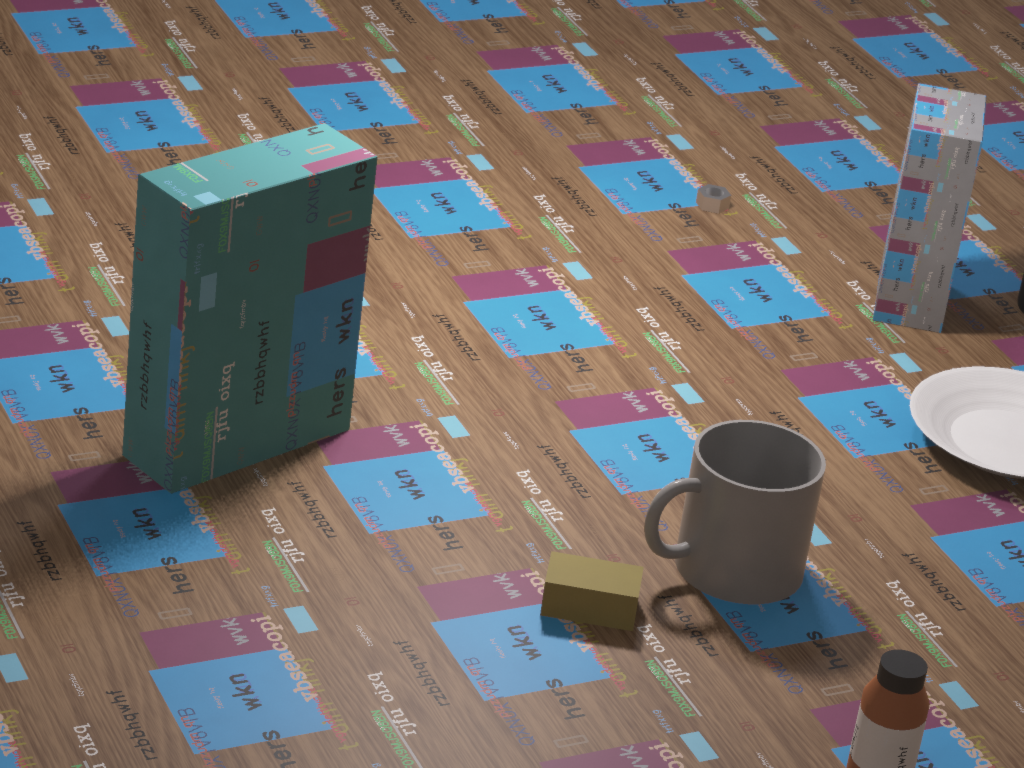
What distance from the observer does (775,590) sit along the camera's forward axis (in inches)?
80.53

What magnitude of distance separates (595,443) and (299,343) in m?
0.250

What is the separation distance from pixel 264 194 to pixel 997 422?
63.7 cm

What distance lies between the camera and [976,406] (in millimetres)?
2306

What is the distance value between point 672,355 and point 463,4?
66.8 cm

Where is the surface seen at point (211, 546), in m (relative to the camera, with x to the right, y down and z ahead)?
(-0.207, 0.112, 2.030)

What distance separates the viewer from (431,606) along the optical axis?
1.999 m

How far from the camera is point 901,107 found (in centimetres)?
278.5

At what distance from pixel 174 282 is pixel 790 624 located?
0.483 meters

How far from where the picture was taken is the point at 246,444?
2.109m

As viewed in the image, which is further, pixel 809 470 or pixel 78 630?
pixel 809 470

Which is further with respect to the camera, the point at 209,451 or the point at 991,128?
the point at 991,128

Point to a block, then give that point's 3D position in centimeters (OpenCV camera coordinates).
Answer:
(591, 591), at (5.4, 14.0, 198.9)

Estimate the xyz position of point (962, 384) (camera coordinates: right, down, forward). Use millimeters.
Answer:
(354, 0, 2313)

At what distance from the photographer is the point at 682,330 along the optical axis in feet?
7.766

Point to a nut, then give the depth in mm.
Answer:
[713, 198], 2545 mm

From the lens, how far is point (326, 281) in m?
2.087

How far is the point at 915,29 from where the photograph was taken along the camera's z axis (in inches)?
116.15

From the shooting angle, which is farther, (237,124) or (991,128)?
(991,128)
